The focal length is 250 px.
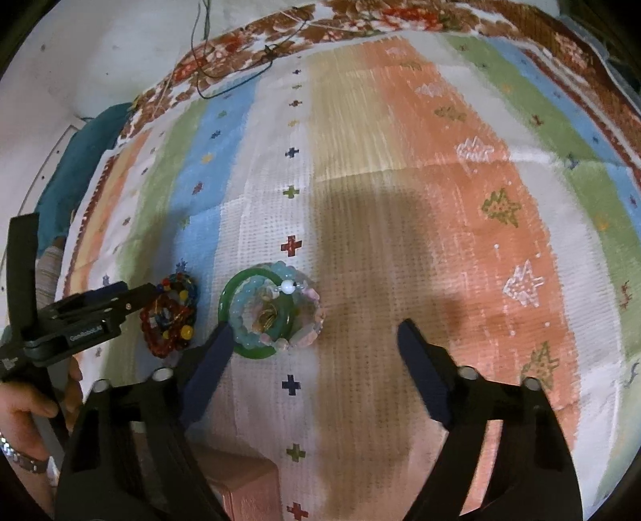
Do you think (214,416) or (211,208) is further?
(211,208)

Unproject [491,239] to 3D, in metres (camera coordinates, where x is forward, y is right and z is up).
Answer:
(0.160, 0.135, 0.018)

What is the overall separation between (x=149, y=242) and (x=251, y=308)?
0.21 m

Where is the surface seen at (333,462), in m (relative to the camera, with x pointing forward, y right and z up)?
(0.131, 0.010, -0.141)

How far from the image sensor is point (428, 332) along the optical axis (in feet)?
0.50

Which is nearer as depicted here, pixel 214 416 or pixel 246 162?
pixel 214 416

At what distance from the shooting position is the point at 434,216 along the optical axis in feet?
0.59

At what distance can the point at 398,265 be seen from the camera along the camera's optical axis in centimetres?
17.6

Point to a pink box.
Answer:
(244, 493)

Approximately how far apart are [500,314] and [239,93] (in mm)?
517

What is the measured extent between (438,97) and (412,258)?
22.8cm

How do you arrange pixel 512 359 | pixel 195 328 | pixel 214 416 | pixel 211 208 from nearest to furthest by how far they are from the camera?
pixel 512 359, pixel 214 416, pixel 195 328, pixel 211 208

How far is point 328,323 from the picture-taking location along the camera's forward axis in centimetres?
17.4

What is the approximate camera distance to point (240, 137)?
304 mm

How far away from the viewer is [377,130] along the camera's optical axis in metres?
0.23

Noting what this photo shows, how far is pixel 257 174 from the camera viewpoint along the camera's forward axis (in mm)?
258

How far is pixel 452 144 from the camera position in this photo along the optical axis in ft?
0.66

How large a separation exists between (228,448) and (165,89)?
3.082 ft
